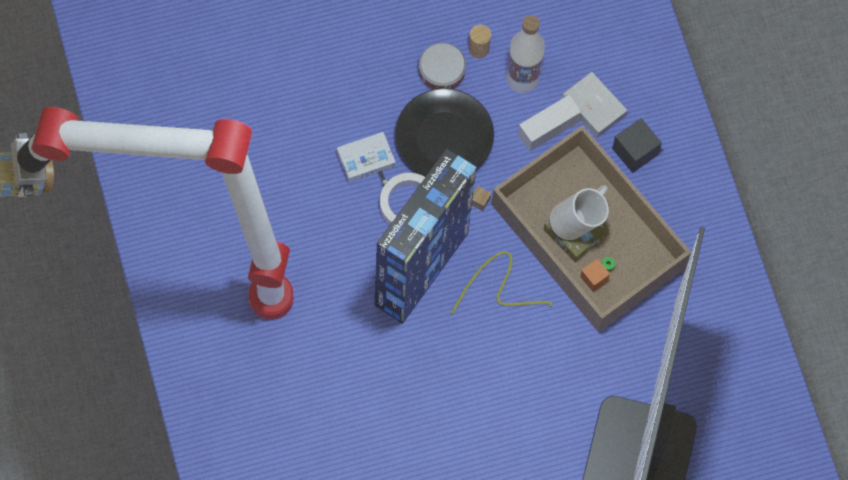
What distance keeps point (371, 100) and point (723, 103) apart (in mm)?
1090

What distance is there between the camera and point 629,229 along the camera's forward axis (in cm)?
488.4

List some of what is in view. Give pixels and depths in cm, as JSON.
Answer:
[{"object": "plate", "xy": [444, 128], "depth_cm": 494.1}]

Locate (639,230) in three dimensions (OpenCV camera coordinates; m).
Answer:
(0.379, -0.017, 4.884)

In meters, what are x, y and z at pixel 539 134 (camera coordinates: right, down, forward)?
(0.204, -0.186, 4.894)

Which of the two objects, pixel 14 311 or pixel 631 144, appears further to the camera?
pixel 14 311

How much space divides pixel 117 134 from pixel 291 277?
67.8 centimetres

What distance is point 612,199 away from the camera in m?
4.903

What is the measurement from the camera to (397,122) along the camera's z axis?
4922 mm

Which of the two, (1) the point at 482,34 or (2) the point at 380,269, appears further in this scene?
(1) the point at 482,34

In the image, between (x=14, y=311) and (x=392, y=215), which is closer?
(x=392, y=215)

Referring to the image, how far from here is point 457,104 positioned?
4950 millimetres

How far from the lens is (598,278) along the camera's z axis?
4.812 metres

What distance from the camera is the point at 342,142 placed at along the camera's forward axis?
16.176 ft

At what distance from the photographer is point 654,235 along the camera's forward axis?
4881mm

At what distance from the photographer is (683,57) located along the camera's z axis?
500.8 centimetres

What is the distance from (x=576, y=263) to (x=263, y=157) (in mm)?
585

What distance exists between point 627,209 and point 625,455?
0.454 metres
